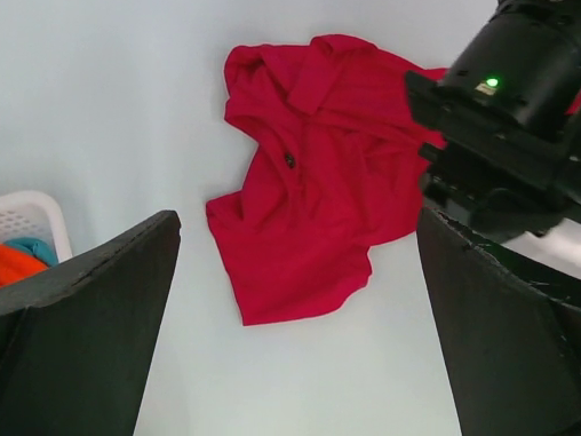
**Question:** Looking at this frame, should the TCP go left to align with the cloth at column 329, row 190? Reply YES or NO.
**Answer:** NO

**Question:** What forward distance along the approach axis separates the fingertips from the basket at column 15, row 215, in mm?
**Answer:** about 177 mm

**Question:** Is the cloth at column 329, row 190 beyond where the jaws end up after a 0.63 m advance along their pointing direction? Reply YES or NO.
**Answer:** NO

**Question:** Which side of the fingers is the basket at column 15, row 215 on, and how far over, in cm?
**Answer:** left by 30.3 cm

